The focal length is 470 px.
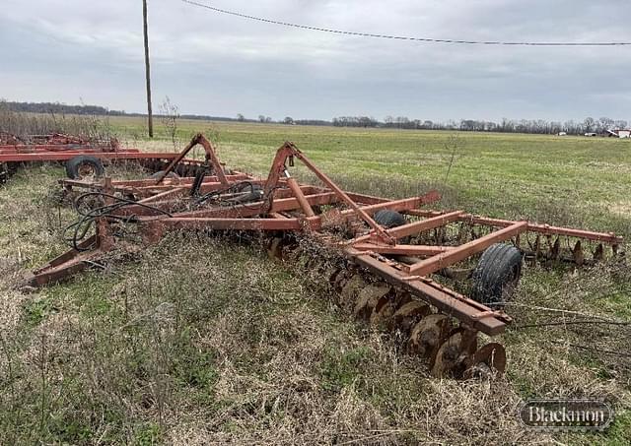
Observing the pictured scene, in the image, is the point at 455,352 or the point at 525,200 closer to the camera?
the point at 455,352

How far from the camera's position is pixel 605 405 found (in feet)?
9.33

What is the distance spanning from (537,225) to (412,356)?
2626 mm

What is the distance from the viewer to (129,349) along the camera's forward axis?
299 centimetres

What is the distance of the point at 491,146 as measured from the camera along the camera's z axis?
43.1 meters

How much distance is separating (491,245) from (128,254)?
3.22 m

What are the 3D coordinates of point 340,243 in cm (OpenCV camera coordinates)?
(21, 17, 397)

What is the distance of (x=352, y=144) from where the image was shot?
130 ft

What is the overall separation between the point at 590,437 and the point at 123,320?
308 cm

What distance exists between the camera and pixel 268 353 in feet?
10.2

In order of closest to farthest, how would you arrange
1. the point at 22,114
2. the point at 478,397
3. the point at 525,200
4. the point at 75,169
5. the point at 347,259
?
the point at 478,397, the point at 347,259, the point at 75,169, the point at 525,200, the point at 22,114

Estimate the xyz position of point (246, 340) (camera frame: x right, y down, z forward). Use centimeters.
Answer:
(-47, 81, 327)

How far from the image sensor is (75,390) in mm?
2596

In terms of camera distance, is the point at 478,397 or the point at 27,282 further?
the point at 27,282

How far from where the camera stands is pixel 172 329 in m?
3.21

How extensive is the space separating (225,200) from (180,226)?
3.96 ft

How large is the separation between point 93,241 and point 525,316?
388 cm

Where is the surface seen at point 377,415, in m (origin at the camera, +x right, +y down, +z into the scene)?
(0.32, 1.02, 2.48)

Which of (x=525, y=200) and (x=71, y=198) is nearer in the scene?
(x=71, y=198)

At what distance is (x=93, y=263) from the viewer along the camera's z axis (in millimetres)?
4113

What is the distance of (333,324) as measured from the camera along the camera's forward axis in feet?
11.6

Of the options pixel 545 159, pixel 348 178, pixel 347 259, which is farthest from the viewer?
pixel 545 159

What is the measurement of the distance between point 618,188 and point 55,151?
14.5m
